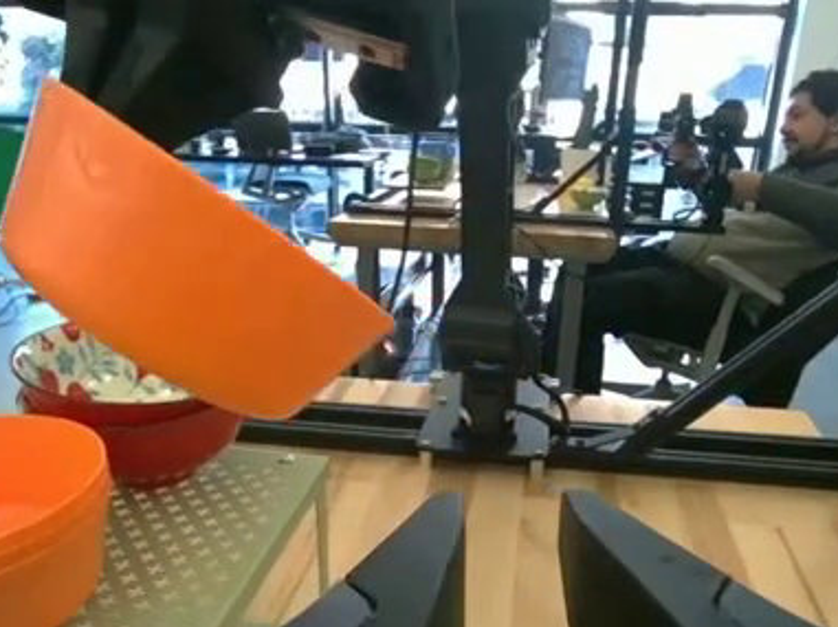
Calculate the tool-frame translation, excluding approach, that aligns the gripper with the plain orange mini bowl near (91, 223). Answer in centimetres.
left 9.8 cm, up 3.8 cm

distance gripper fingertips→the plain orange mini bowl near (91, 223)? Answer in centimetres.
13.2 cm

